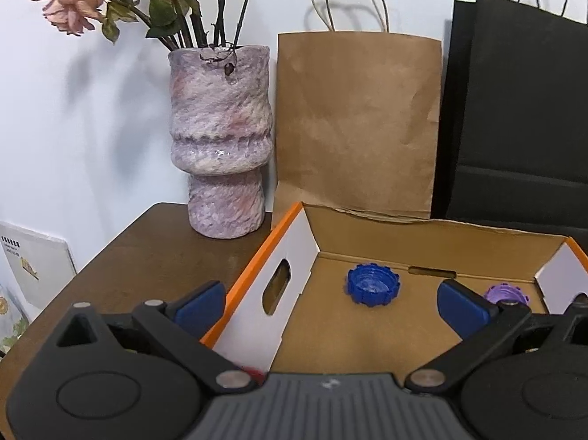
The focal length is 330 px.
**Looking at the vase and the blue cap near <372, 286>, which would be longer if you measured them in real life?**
vase

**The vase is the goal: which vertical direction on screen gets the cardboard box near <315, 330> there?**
up

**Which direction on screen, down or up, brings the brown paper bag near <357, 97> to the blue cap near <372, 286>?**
down

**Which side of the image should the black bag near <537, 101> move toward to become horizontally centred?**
left

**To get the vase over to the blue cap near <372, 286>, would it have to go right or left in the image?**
right

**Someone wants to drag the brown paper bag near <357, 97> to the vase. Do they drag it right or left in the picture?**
left

